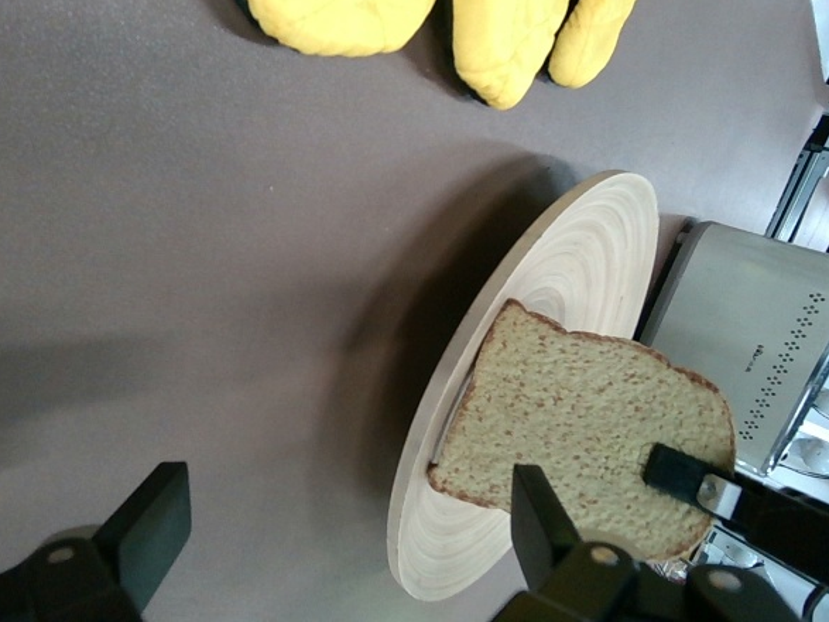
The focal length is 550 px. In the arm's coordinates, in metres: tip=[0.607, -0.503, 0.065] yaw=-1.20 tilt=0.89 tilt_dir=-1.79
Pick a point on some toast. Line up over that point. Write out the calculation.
Toast: at (578, 419)
Going straight down, the gripper lands at: (220, 387)
Error right in the image ~ 0.143 m
Error up in the image ~ -0.062 m
Image right, in the arm's axes = (cos(yaw), sin(yaw)) = (cos(-1.20), sin(-1.20)) = (0.362, -0.932)
Image up, in the arm's axes = (-sin(yaw), cos(yaw)) = (0.932, 0.362)
Move = error right * image right + error up * image up = 0.143 * (0.362, -0.932) + (-0.062) * (0.932, 0.362) = (-0.006, -0.156) m
New position = tip + move = (0.607, -0.503) + (-0.006, -0.156) = (0.601, -0.659) m
Distance to move = sqrt((-0.006)**2 + (-0.156)**2) = 0.156 m
Lined up before moving (within 0.02 m)? 0.156 >= 0.02, so no
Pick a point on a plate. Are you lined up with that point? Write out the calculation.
Plate: at (593, 248)
Going straight down, the gripper lands at: (220, 387)
Error right in the image ~ 0.264 m
Error up in the image ~ -0.030 m (as if seen from straight overhead; perspective puts the point's pixel above the landing spot)
Image right, in the arm's axes = (cos(yaw), sin(yaw)) = (cos(-1.20), sin(-1.20)) = (0.362, -0.932)
Image up, in the arm's axes = (-sin(yaw), cos(yaw)) = (0.932, 0.362)
Move = error right * image right + error up * image up = 0.264 * (0.362, -0.932) + (-0.030) * (0.932, 0.362) = (0.068, -0.257) m
New position = tip + move = (0.607, -0.503) + (0.068, -0.257) = (0.675, -0.760) m
Distance to move = sqrt(0.068**2 + (-0.257)**2) = 0.266 m
Lined up (within 0.02 m)? 0.266 >= 0.02, so no
